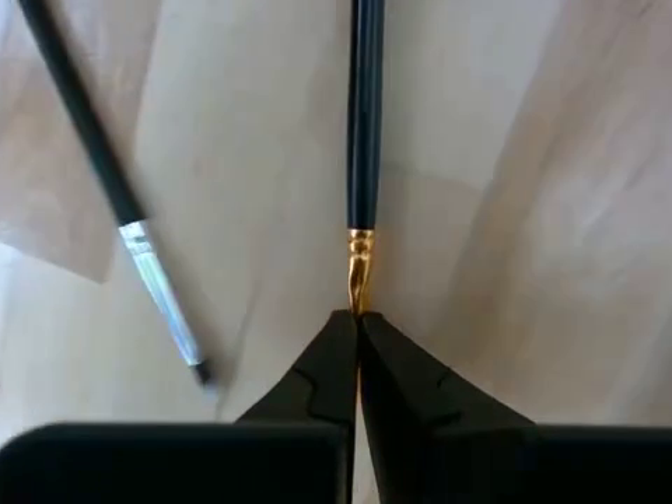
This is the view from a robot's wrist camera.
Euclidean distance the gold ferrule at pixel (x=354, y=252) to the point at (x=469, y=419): 5.1 centimetres
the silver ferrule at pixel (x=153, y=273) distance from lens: 12.0 centimetres
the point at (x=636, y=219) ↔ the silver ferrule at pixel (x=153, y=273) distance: 11.4 centimetres
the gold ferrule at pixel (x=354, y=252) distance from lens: 10.5 centimetres
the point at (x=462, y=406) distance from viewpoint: 6.4 centimetres
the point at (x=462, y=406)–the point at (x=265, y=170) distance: 7.1 centimetres
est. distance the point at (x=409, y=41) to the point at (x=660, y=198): 6.0 centimetres
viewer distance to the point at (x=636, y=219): 9.5 centimetres
